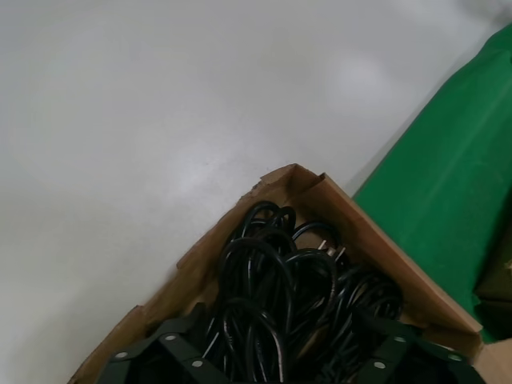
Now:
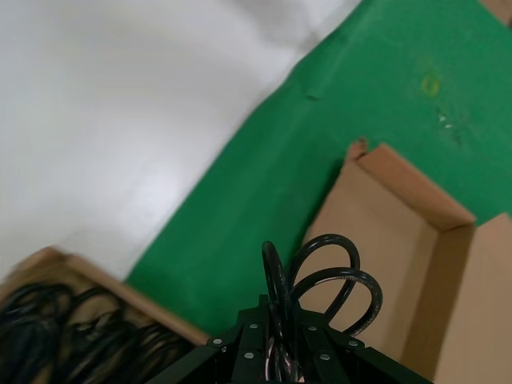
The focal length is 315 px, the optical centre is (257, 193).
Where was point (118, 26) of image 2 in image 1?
out of view
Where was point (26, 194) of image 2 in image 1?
[250, 115]
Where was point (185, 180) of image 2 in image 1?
[389, 133]
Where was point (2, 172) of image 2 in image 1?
[231, 91]
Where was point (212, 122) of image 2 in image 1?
[413, 81]
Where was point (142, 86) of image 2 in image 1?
[352, 33]
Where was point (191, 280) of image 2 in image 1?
[401, 234]
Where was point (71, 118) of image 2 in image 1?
[290, 51]
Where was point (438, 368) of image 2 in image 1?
out of view
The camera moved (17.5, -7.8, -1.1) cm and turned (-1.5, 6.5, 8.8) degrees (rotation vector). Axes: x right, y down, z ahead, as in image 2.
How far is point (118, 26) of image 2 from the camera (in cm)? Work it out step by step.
Same point in image 1: out of view, so can't triangulate
Depth by eye ~ 38.0 cm
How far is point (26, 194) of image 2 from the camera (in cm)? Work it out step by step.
Same point in image 1: (250, 115)
Lens distortion: small
Corrected for the turn = (250, 115) rotated by (1.5, -6.5, -8.8) degrees = (201, 110)
Shift in x = 201 - 26 = 175 px
Pixels from centre = 201 - 257 = -56 px
Depth = (focal length * move right - pixels from centre * move ahead) / shift = (315 * 17.5 - (-56) * (-1.1)) / 175 = (5512.5 - 61.6) / 175 = 5450.9 / 175 = 31.1 cm
